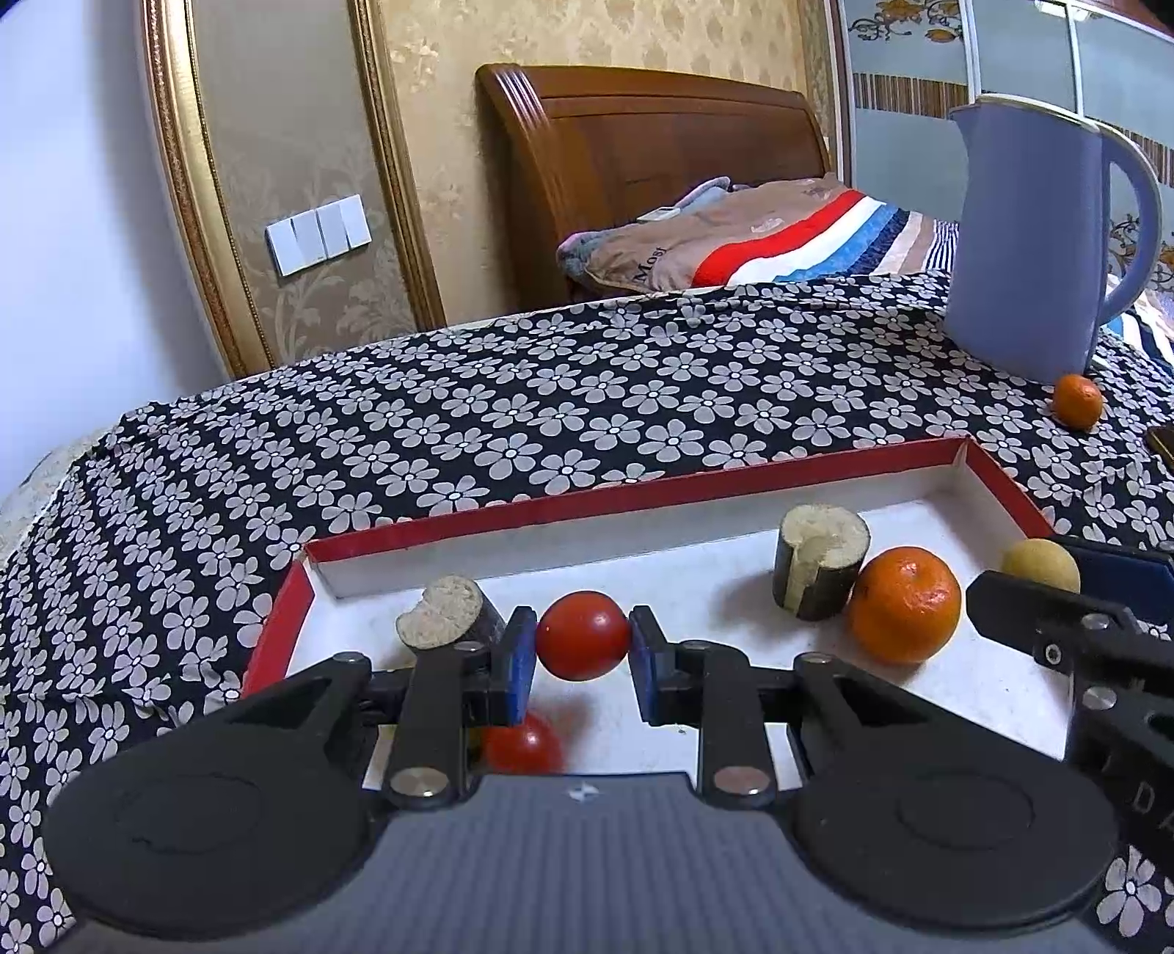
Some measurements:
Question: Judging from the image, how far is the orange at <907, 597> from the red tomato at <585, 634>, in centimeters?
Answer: 11.2 cm

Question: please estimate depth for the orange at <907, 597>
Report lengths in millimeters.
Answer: 162 mm

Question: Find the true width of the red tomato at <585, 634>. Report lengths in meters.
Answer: 0.026 m

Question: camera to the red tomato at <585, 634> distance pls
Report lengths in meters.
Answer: 0.141 m

